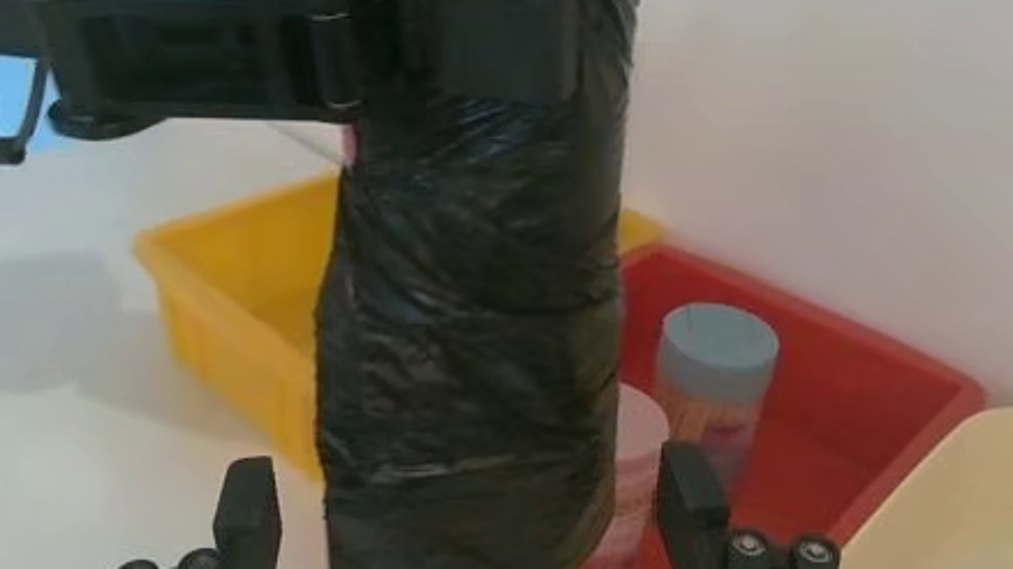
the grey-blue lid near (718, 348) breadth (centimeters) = 5
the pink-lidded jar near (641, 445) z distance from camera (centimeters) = 33
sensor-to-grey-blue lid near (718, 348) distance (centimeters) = 38
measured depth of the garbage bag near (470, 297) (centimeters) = 15
